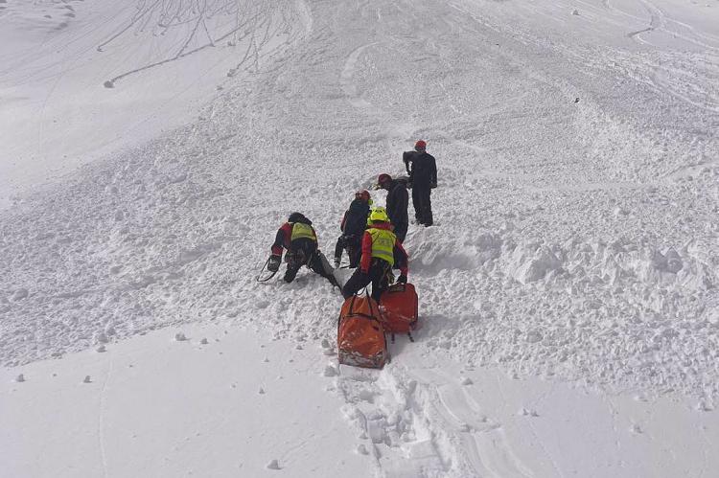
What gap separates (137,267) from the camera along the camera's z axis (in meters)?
9.12

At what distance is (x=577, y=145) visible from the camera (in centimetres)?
1304

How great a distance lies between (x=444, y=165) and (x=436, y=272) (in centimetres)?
485

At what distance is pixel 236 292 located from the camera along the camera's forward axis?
8172 millimetres

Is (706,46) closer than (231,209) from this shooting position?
No

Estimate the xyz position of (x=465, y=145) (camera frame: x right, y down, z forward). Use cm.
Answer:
(233, -206, 1362)

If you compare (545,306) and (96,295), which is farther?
(96,295)

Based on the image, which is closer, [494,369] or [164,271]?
[494,369]

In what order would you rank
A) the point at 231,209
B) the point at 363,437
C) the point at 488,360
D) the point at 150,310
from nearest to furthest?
the point at 363,437 < the point at 488,360 < the point at 150,310 < the point at 231,209

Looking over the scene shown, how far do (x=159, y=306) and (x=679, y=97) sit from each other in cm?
1304

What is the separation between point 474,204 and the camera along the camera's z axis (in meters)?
10.3

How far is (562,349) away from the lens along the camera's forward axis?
20.4 ft

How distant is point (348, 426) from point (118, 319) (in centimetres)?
376

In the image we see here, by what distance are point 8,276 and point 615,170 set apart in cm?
1031

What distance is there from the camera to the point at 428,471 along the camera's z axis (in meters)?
4.91

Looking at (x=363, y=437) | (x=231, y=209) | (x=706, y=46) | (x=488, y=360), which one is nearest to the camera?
(x=363, y=437)

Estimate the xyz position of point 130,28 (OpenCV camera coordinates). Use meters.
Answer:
(-8.85, -8.16, 23.98)

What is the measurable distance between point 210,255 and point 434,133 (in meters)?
6.85

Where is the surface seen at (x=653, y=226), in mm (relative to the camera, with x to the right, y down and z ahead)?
(4034, -171, 8508)

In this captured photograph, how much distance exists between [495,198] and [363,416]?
5.94 m

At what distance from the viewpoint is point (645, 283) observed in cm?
706

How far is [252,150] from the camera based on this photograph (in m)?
13.9

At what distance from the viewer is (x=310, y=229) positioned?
8398 millimetres
